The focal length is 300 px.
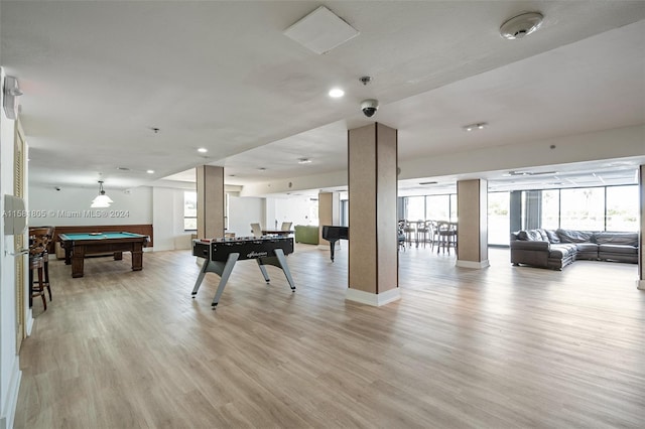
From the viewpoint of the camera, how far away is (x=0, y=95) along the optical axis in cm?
183

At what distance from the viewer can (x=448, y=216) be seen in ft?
43.5

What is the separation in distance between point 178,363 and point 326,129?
3.50 m

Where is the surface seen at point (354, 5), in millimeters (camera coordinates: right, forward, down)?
(167, 1584, -1099)

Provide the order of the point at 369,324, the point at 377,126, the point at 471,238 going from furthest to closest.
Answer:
the point at 471,238 > the point at 377,126 > the point at 369,324

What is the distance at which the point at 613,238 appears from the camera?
27.6 feet

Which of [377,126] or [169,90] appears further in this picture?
[377,126]

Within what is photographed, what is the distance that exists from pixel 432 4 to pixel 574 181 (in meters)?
9.81

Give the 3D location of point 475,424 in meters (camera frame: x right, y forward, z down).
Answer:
(0.92, 1.81, 1.26)

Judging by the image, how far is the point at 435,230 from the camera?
1134 cm

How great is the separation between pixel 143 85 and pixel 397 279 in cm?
393

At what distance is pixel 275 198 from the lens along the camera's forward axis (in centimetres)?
1473

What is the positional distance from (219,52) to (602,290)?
665 cm

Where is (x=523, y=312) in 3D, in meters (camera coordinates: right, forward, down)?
(2.59, 3.88, 1.27)

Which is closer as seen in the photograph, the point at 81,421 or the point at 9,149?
the point at 81,421

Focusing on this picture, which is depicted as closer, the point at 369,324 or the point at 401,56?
the point at 401,56

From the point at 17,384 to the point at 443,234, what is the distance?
10.4 m

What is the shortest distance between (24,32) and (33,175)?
8.04 m

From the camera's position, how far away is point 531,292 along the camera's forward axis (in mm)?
4926

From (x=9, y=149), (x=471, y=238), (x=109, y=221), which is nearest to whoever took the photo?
(x=9, y=149)

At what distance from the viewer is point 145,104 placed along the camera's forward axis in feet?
9.96

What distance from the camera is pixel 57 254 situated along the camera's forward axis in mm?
8688

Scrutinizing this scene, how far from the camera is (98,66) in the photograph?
2.26 meters
